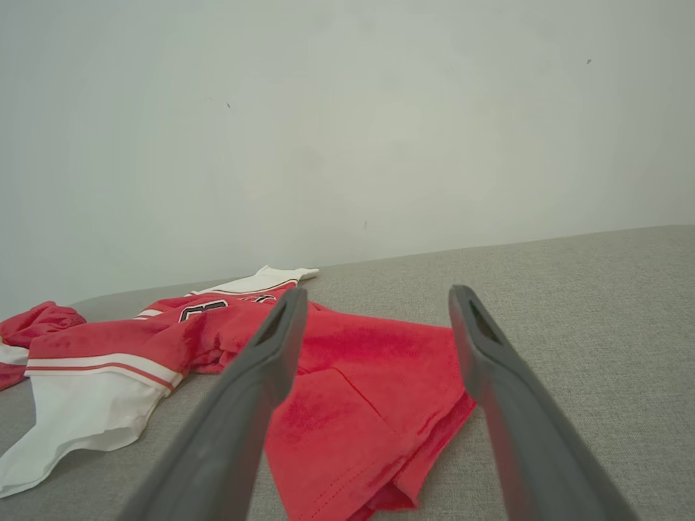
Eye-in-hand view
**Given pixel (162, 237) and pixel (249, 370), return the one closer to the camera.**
Pixel (249, 370)

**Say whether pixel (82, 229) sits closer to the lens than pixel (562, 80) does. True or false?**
False

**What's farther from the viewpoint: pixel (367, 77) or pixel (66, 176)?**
Pixel (66, 176)

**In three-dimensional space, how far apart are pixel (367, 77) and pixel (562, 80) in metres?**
Approx. 0.290 m

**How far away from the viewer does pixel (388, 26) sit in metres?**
Approx. 0.535 m

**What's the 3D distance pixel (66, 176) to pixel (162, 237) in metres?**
Approx. 0.222 m

